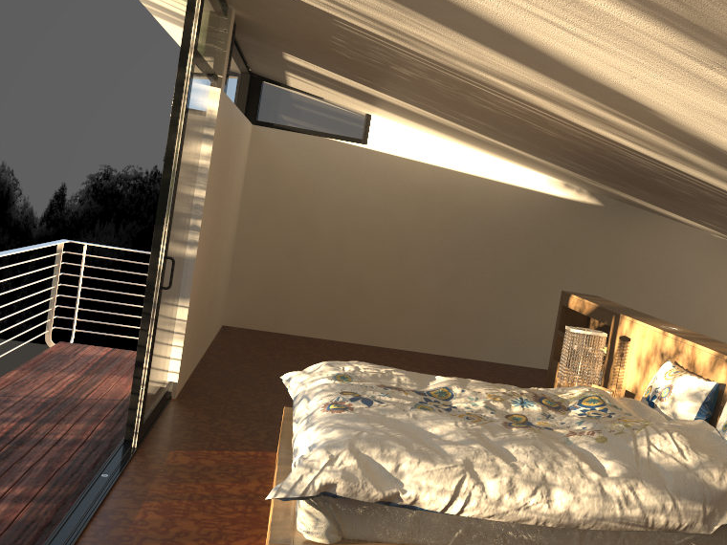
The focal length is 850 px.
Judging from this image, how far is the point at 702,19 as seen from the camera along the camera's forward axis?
8.66 feet

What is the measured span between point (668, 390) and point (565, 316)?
257 cm

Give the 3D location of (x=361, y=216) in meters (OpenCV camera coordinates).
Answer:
(-0.02, -0.56, 8.45)

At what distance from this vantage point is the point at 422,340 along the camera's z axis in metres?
8.61

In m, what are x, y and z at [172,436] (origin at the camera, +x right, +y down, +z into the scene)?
(-1.03, 0.89, 4.74)

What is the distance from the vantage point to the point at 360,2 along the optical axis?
158 inches

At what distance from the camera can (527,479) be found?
302 cm

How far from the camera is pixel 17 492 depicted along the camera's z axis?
3676 mm

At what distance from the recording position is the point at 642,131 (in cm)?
471

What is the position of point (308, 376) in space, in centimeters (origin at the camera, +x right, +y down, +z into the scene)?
(-27, 52, 430)

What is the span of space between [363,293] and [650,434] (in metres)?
5.31

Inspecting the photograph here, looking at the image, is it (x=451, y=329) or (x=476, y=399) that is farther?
(x=451, y=329)

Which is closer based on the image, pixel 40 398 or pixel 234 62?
pixel 40 398

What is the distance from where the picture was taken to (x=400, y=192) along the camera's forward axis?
27.7 ft

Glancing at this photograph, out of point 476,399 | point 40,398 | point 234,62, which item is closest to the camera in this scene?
point 476,399

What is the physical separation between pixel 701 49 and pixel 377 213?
5.64 metres

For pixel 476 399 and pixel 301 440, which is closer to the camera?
pixel 301 440

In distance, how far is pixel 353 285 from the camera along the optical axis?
8.51 meters

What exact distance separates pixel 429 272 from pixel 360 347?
103 cm

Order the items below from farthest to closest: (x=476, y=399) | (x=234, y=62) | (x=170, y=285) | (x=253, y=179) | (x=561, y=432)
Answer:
(x=253, y=179) → (x=234, y=62) → (x=170, y=285) → (x=476, y=399) → (x=561, y=432)

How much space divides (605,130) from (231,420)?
2880 mm

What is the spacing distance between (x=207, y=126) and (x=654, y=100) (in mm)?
2680

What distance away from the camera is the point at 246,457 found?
14.9 feet
